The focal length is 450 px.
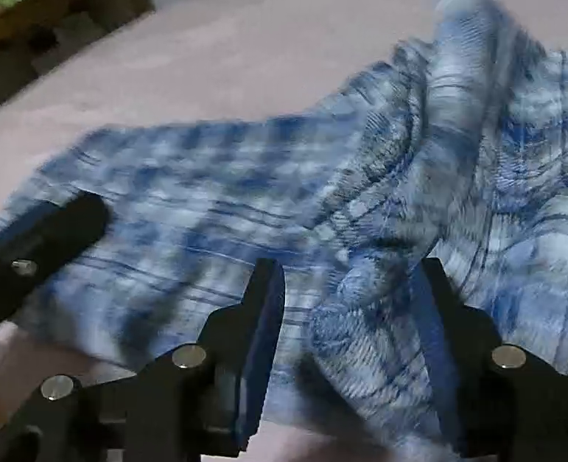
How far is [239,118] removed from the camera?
38.7 cm

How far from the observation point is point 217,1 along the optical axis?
35.88 inches

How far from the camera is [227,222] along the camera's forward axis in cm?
21.7

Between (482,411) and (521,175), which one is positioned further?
(521,175)

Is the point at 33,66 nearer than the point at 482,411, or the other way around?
the point at 482,411

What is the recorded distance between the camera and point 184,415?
0.236 feet

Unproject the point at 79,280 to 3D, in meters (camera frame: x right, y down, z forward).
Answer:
(-0.102, 0.028, 0.211)

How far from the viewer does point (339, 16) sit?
55.3 cm

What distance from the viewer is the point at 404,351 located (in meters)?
0.125

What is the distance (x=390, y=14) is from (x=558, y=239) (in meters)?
0.481

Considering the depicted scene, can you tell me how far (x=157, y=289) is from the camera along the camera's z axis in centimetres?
19.1

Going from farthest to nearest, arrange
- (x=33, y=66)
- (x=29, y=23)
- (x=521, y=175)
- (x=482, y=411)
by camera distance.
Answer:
1. (x=33, y=66)
2. (x=29, y=23)
3. (x=521, y=175)
4. (x=482, y=411)

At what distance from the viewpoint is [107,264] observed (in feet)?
0.707

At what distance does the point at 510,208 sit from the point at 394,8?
47.1cm

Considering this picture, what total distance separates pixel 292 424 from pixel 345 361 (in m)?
0.047

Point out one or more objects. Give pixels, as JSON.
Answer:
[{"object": "blue plaid shirt", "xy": [423, 173]}]

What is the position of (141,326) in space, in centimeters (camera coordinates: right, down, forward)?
(-5.8, 4.0, 17.6)

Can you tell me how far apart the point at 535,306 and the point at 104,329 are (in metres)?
0.162
